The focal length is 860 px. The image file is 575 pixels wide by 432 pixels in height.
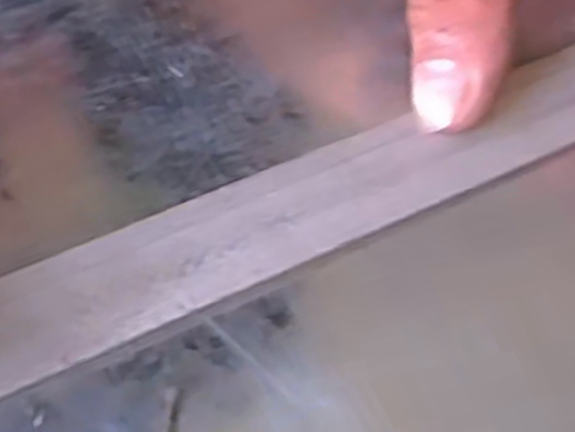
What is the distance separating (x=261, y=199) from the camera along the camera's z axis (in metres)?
0.195

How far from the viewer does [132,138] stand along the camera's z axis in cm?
20.7

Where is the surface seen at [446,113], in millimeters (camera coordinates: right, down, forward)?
(36, -25, 209)

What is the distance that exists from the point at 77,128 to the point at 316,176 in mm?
59

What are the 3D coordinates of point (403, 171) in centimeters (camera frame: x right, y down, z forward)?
(2.5, -1.1, 20.4)

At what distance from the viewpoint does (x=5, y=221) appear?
189 mm

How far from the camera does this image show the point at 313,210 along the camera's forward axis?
0.195 metres

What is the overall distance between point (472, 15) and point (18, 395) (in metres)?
0.130

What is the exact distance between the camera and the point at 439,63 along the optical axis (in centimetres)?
20.8

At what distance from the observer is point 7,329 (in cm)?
17.1

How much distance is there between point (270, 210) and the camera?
194mm

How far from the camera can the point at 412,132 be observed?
0.211 meters

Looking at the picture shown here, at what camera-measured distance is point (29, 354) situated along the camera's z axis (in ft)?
0.551

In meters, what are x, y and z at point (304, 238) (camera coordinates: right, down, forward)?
(0.003, 0.004, 0.192)

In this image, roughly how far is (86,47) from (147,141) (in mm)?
35
